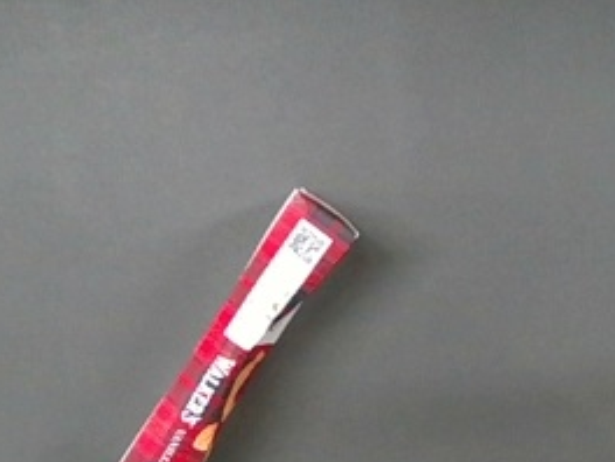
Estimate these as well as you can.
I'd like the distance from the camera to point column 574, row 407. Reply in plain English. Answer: Point column 574, row 407 sits 556 mm from the camera.
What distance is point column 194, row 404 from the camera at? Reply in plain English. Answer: The distance between the camera and point column 194, row 404 comes out to 489 mm.
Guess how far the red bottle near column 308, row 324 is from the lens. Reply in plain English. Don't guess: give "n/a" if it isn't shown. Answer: n/a
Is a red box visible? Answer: Yes
